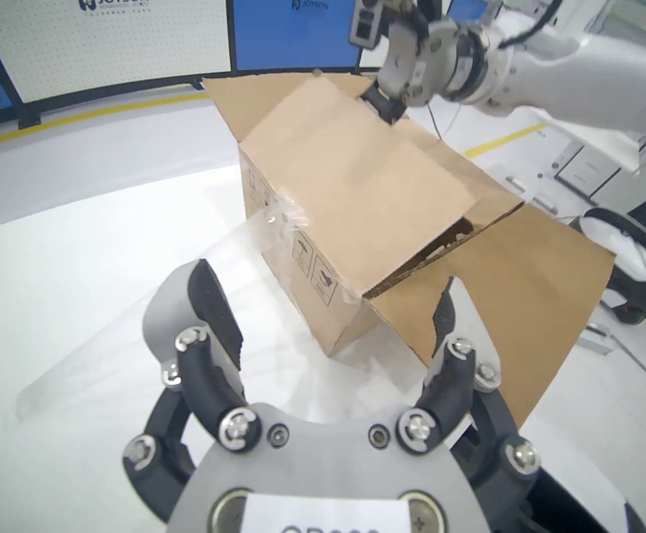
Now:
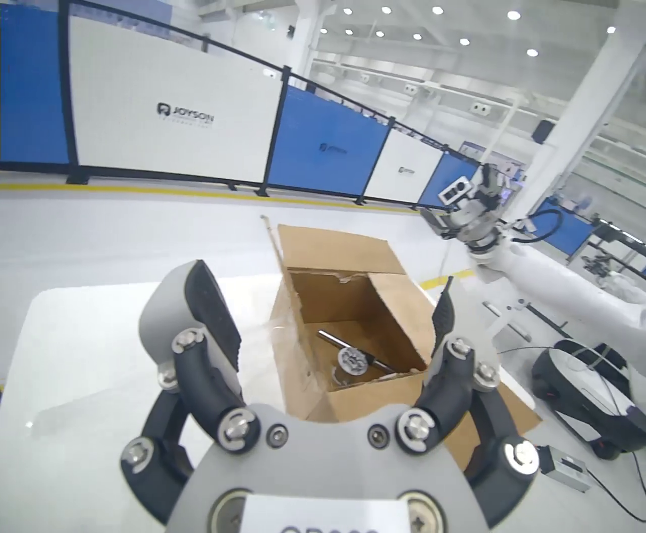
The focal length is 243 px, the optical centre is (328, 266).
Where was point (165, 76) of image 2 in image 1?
out of view
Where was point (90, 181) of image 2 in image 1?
[42, 120]
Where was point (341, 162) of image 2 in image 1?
[325, 23]
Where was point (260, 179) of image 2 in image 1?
[227, 67]
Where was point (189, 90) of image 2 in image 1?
out of view
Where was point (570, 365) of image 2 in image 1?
[601, 232]
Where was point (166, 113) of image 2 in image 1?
[91, 6]
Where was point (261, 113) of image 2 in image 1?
out of view
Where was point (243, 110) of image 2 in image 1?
out of view
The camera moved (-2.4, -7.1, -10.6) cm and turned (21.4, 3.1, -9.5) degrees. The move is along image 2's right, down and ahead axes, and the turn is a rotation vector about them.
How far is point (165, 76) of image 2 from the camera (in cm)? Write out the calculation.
Match in image 1: out of view, so can't triangulate
Depth ≈ 161.2 cm
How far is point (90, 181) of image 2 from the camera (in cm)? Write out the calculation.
Match in image 1: (42, 120)
Lens distortion: too large to triangulate
Depth ≈ 179.1 cm
